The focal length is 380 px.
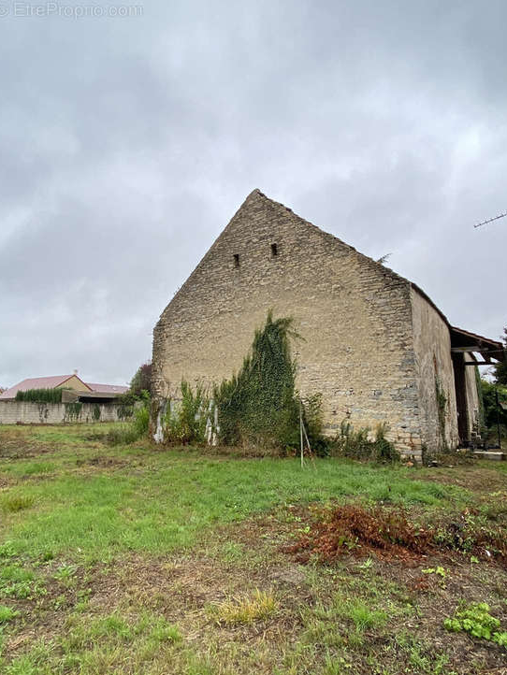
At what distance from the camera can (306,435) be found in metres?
10.8

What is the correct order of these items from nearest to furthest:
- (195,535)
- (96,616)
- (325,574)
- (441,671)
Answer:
(441,671)
(96,616)
(325,574)
(195,535)

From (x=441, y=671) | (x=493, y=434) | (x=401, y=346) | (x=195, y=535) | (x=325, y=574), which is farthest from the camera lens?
(x=493, y=434)

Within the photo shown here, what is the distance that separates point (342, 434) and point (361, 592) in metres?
7.73

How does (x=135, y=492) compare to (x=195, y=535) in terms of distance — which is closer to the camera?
(x=195, y=535)

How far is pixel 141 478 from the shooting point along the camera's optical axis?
8.49 metres

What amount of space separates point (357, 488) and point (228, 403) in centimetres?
676

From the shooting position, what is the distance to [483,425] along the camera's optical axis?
60.1ft

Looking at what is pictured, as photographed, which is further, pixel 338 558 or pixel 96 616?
pixel 338 558

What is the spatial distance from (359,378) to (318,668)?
8864 mm

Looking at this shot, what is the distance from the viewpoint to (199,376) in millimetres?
14016

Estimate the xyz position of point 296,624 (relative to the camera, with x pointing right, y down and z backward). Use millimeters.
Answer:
(321, 2117, -2731)

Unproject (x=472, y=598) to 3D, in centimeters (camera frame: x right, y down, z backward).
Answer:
(180, 214, -303)

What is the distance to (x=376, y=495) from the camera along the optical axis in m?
6.33

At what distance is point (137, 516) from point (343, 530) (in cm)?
300

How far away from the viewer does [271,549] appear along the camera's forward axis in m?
4.14

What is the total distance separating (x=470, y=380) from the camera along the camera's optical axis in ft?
57.3

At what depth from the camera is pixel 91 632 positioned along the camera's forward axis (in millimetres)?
2689

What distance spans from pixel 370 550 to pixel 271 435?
7.97m

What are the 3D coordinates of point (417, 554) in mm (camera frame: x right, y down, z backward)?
(1722, 2283, -3898)

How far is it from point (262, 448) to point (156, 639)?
9570 millimetres

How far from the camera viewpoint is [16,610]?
314 cm

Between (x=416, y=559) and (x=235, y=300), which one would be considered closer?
(x=416, y=559)
